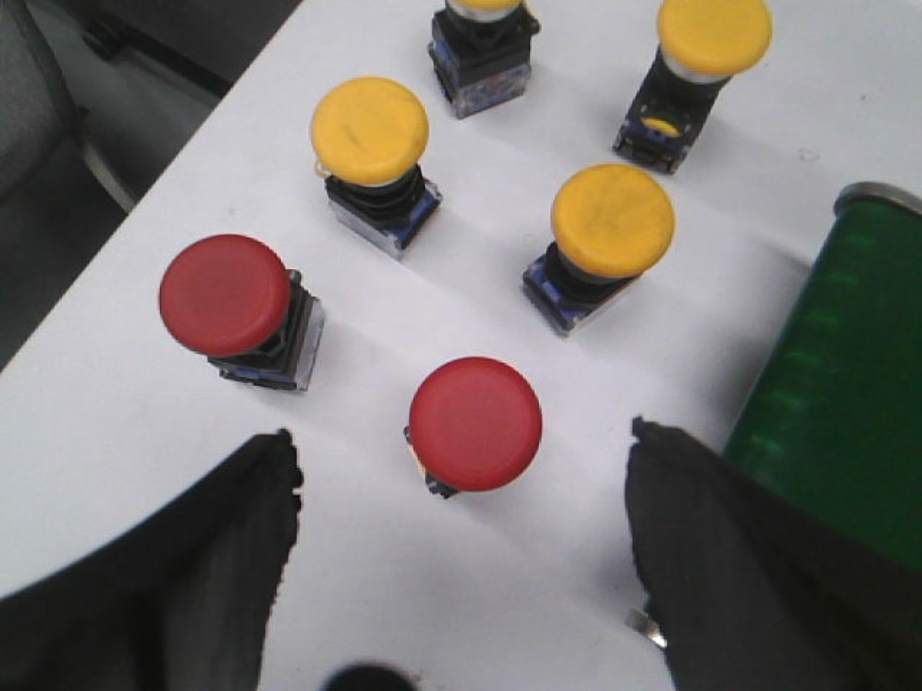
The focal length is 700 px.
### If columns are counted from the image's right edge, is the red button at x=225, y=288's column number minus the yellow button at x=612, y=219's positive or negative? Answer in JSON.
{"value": "positive"}

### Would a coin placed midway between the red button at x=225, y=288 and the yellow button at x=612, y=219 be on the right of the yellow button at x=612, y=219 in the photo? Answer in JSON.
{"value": "no"}

